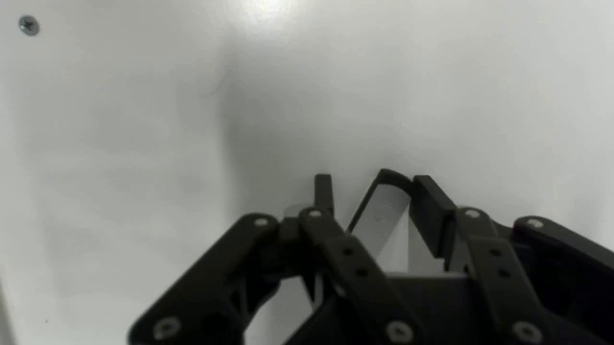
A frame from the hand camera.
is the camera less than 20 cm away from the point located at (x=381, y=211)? yes
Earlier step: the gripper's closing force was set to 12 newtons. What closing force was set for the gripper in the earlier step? The closing force was set to 12 newtons.
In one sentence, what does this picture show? The picture shows a black robotic gripper in front of a plain pale surface, with a light, dark-edged item between its fingers.
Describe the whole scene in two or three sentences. A black mechanical gripper with visible screws reaches in from the bottom of the view over a smooth, pale grey-white surface. Between its fingers is a pale item with a dark, rounded edge. A bright patch of reflected light shows at the top, and a single screw head sits in the upper left.
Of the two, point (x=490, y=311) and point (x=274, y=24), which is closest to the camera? point (x=490, y=311)
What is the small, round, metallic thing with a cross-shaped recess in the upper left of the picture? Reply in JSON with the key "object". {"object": "screw head"}
